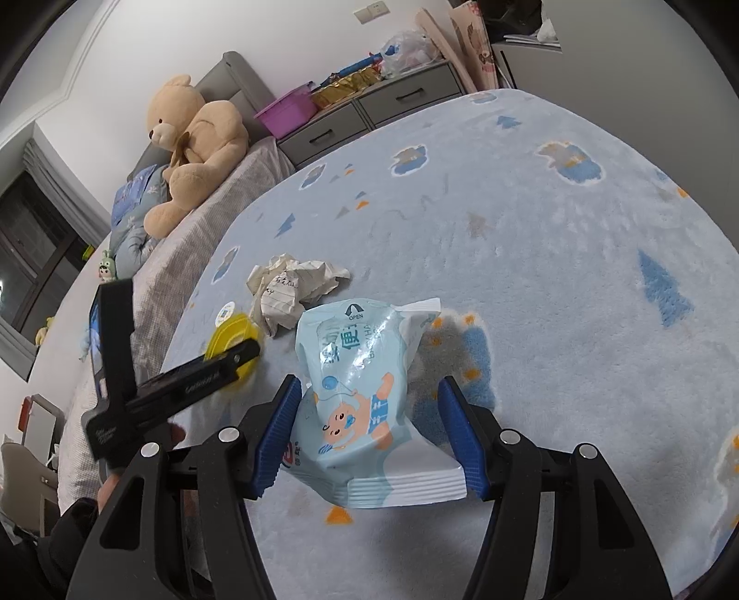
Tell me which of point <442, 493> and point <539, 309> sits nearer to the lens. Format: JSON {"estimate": "point <442, 493>"}
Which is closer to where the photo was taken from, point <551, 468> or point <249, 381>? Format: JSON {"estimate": "point <551, 468>"}
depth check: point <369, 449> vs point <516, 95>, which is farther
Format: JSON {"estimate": "point <516, 95>"}
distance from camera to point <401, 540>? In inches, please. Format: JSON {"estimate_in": 4.1}
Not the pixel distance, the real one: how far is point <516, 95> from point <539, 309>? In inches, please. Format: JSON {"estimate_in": 17.2}
